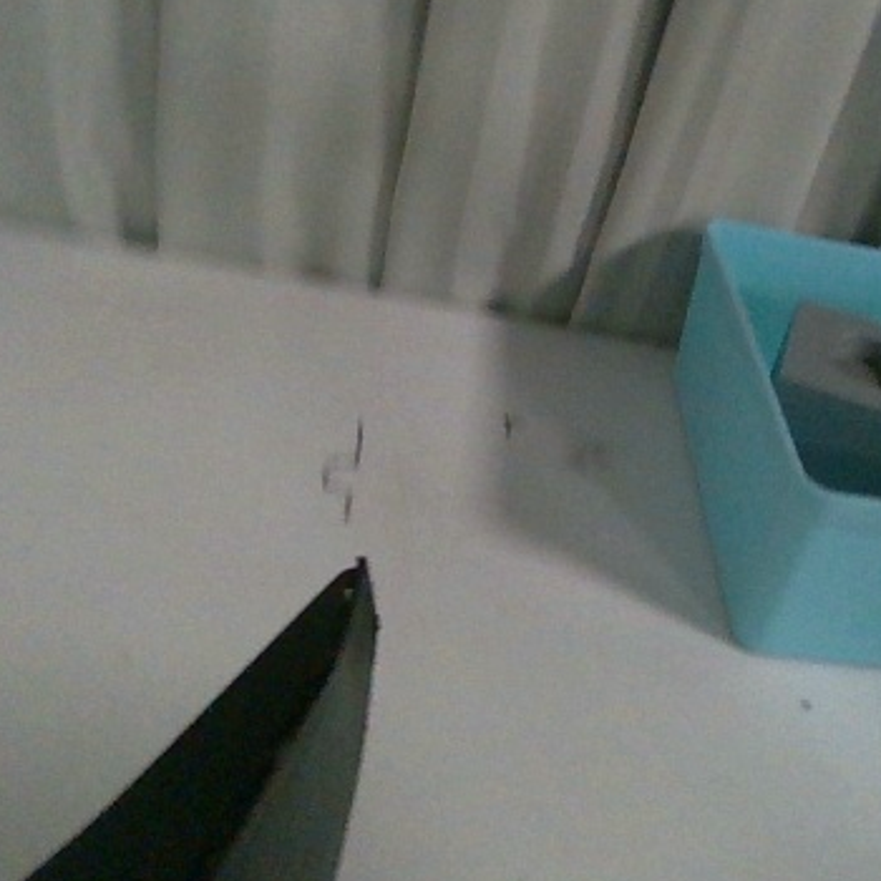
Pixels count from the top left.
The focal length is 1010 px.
Input: Please identify which of the box @ <834, 577> and the cube @ <867, 391> is closest to the gripper fingertips. Tell me briefly.
Output: That's the box.
